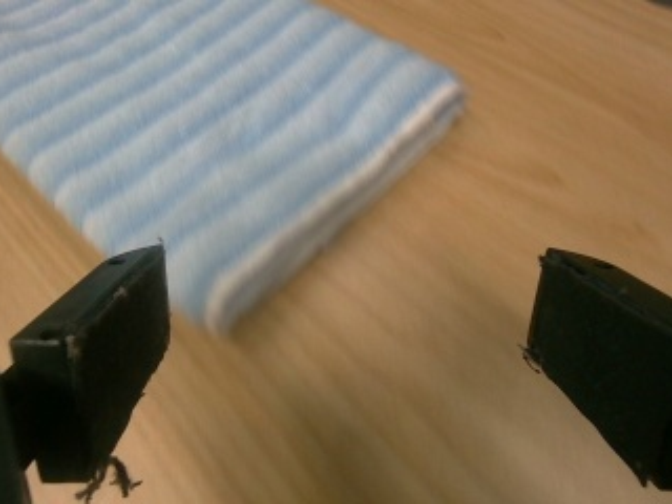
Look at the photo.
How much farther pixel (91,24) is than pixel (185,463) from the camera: 9.2 cm.
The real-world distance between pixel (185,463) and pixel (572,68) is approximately 23.9 cm.
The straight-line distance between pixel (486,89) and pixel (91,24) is 20.0 cm.
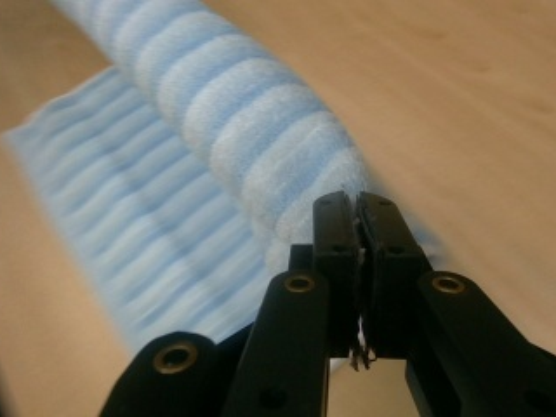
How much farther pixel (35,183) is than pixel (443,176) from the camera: 4.2 cm.
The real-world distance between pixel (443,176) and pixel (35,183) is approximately 26.4 cm.
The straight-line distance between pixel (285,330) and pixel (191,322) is 16.3 cm.
